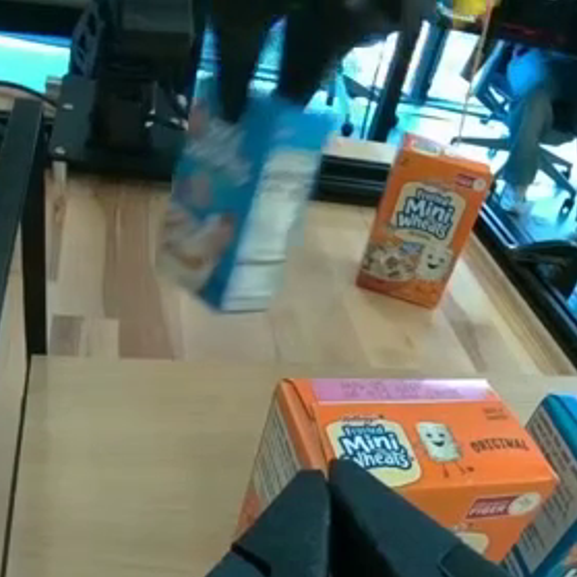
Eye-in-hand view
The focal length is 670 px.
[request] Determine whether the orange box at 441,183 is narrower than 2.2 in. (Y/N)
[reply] N
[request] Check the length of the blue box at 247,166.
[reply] about 4.9 in
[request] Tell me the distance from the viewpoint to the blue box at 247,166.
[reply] about 14.5 in
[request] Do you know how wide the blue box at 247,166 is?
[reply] about 3.3 in
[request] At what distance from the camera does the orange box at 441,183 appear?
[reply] about 20.0 in
